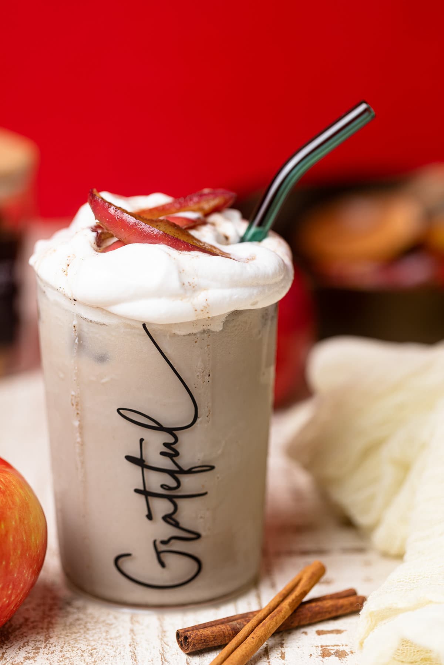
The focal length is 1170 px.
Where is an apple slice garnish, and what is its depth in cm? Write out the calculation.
Position in the image: (145, 228)
Endpoints: (88, 201), (231, 257)
Size in the image = √((231 - 88)² + (257 - 201)²) = 154 px
Real size ≈ 5.5 cm
Distance from the camera = focal length × real size / size in the image = 1170 × 5.5 / 154 = 41.8 cm
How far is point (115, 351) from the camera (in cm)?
41.9
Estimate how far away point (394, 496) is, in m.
0.500
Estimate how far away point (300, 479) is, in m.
0.565
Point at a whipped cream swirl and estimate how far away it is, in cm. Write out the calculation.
Position in the image: (165, 269)
Endpoints: (30, 261), (291, 273)
Size in the image = √((291 - 30)² + (273 - 261)²) = 261 px
Real size ≈ 9.1 cm
Distance from the camera = focal length × real size / size in the image = 1170 × 9.1 / 261 = 40.8 cm
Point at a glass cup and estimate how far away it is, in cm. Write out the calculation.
Position in the image: (158, 449)
Endpoints: (144, 324), (174, 603)
Size in the image = √((174 - 144)² + (603 - 324)²) = 281 px
Real size ≈ 10.5 cm
Distance from the camera = focal length × real size / size in the image = 1170 × 10.5 / 281 = 43.7 cm
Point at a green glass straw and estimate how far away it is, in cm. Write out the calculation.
Position in the image: (303, 167)
Endpoints: (241, 240), (365, 102)
Size in the image = √((365 - 241)² + (240 - 102)²) = 186 px
Real size ≈ 7.0 cm
Distance from the camera = focal length × real size / size in the image = 1170 × 7.0 / 186 = 44.0 cm
